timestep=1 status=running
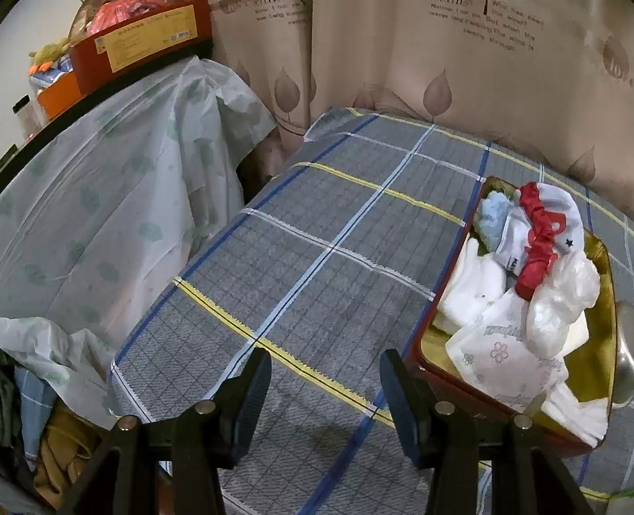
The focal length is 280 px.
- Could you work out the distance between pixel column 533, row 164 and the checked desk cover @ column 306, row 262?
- 42.5 cm
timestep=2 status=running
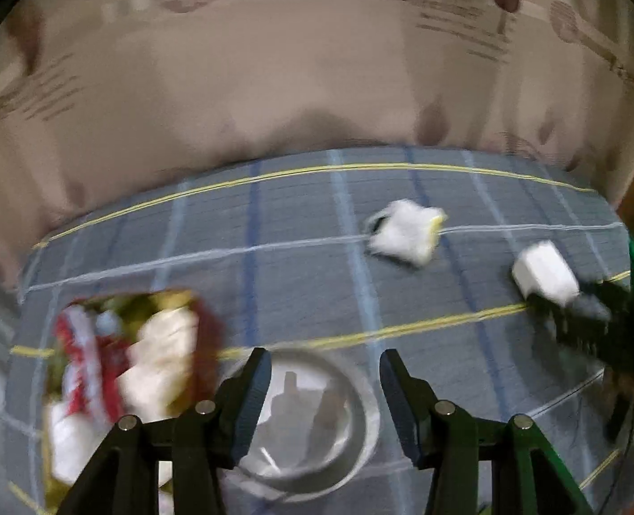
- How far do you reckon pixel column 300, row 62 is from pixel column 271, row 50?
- 3.8 cm
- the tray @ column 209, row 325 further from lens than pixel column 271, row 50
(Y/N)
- N
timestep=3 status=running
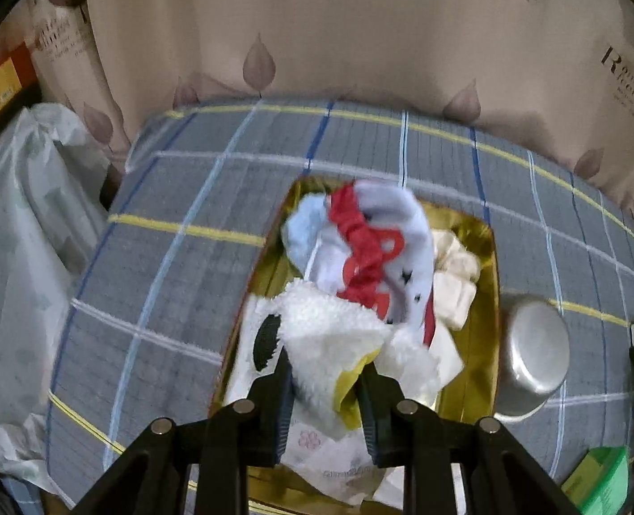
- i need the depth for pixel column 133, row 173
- 31.5 cm
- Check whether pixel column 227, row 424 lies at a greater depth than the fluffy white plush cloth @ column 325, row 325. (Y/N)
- N
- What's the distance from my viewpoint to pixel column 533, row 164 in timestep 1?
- 34.3 cm
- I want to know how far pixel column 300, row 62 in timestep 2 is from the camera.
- 26.6 cm
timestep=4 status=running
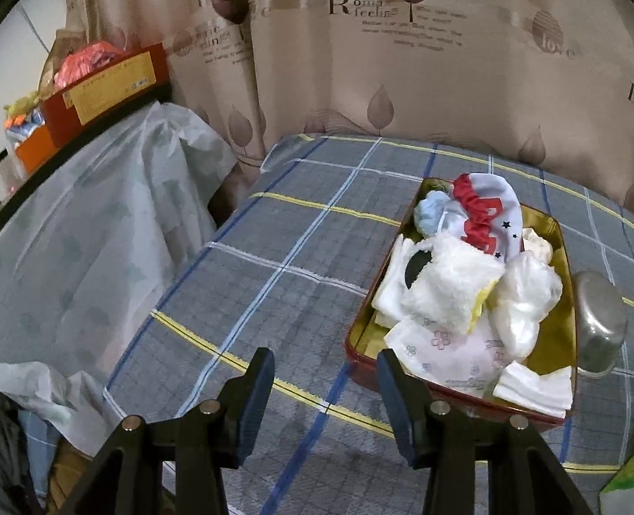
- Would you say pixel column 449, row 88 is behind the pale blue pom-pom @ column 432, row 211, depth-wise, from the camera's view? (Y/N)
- Y
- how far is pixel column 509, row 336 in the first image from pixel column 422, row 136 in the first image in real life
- 35.8 cm
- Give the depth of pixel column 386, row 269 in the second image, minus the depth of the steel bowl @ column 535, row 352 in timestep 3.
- 10.7 cm
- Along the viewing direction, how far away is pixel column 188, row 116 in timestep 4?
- 62.2 cm
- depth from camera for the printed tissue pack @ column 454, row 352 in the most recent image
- 17.3 cm
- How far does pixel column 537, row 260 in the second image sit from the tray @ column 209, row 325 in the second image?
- 31.8 cm
